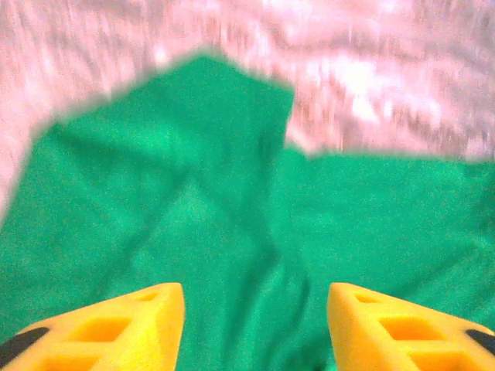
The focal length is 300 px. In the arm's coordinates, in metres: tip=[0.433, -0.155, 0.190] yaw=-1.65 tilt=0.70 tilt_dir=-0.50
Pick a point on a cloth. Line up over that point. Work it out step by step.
Cloth: at (255, 309)
Where the gripper would land: (189, 263)
Gap right in the image ≈ 0.057 m
Gap up in the image ≈ -0.040 m
Image right, in the arm's axes = (cos(yaw), sin(yaw)) = (cos(-1.65), sin(-1.65)) = (-0.079, -0.997)
Image up, in the arm's axes = (-sin(yaw), cos(yaw)) = (0.997, -0.079)
Move = gap right × image right + gap up × image up = 0.057 × (-0.079, -0.997) + (-0.040) × (0.997, -0.079) = (-0.044, -0.054) m
New position = tip + move = (0.433, -0.155) + (-0.044, -0.054) = (0.389, -0.209) m
Length of the move = √((-0.044)² + (-0.054)²) = 0.070 m
Already lined up (within 0.02 m)? 0.070 ≥ 0.02, so no
